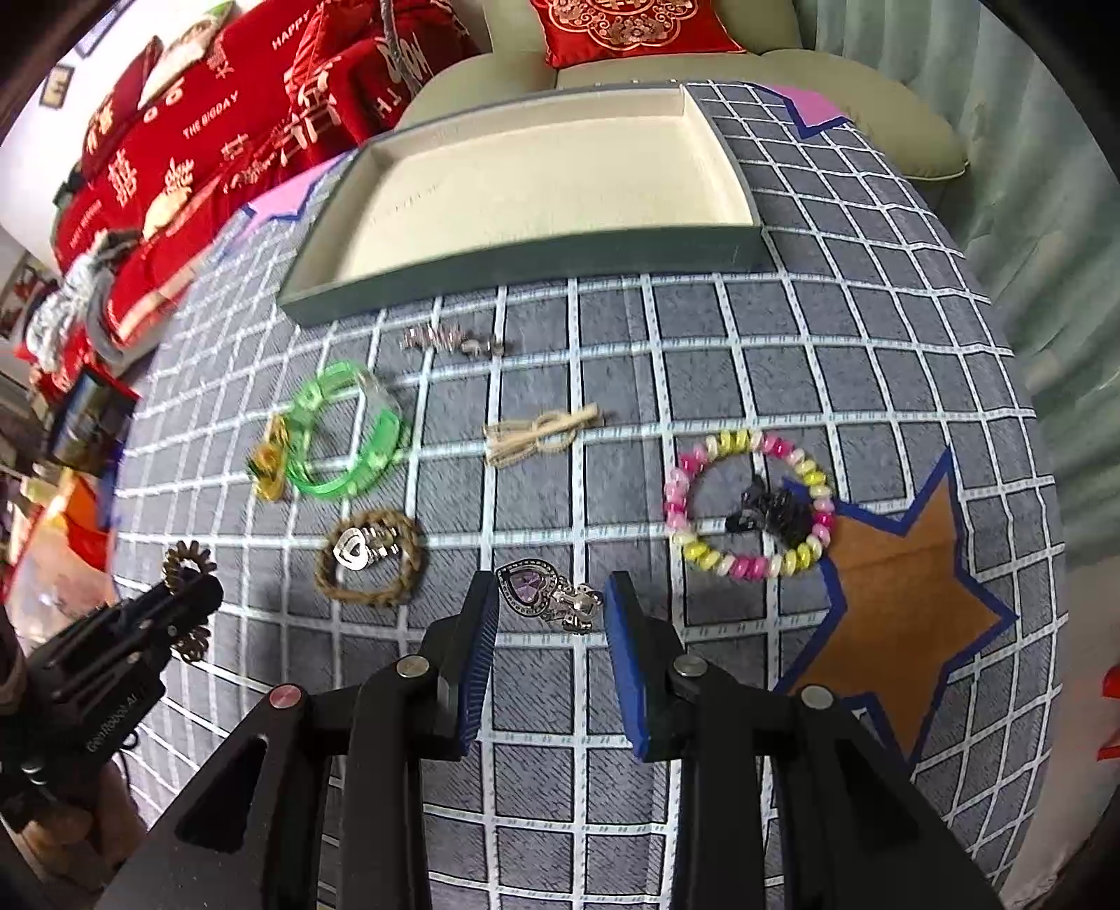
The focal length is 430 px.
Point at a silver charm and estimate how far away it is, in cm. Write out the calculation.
Pixel: (530, 586)
Endpoints: (496, 573), (593, 613)
Span in pixels = √((593 - 496)² + (613 - 573)²) = 105 px
Physical span ≈ 3.2 cm
Distance from the camera = focal length · physical span / span in pixels = 430 · 3.2 / 105 = 13.1 cm
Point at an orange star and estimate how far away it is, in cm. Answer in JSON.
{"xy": [908, 617], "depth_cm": 12.9}
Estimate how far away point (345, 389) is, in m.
0.222
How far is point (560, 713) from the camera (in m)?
0.151
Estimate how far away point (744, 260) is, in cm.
18.4
